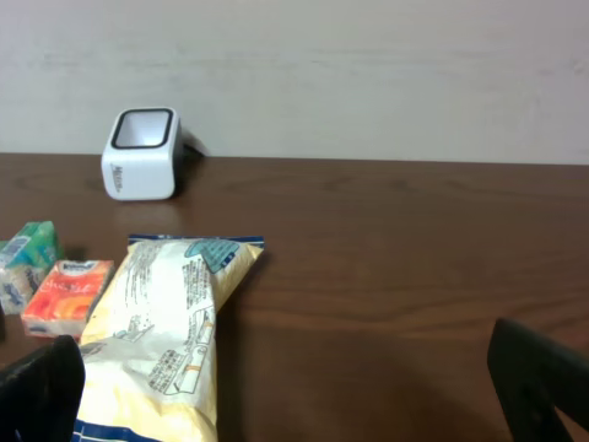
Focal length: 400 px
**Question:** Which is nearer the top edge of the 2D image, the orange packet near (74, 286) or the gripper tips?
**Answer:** The orange packet near (74, 286)

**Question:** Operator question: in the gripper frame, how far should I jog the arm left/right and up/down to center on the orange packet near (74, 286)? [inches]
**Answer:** Left 6.6 inches, down 4.5 inches

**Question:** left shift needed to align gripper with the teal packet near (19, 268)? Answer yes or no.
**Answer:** Yes

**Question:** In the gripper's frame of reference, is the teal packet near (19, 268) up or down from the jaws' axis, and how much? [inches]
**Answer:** Down 3.9 inches

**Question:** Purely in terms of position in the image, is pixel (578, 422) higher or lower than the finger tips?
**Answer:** Lower

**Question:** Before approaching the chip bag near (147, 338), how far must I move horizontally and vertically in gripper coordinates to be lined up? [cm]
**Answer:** Left 8.6 centimeters, down 11.1 centimeters

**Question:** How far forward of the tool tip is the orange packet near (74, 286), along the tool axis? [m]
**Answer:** 0.201 meters

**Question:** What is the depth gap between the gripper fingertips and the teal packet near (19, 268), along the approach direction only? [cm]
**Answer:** 20.4 centimeters

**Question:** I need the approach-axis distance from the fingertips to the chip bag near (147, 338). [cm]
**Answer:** 13.5 centimeters

